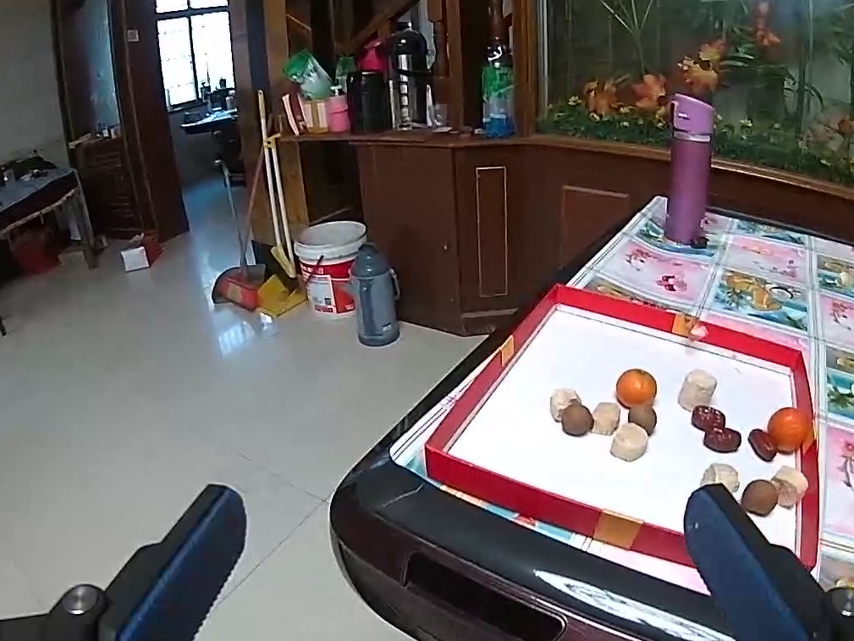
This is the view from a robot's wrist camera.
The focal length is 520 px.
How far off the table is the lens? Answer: The camera is 0.261 m above the table.
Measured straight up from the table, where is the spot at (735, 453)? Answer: Measured up from the table, the spot at (735, 453) is at 0.000 m.
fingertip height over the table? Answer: To bring its tips level with the table, the hand must descend 0.162 m.
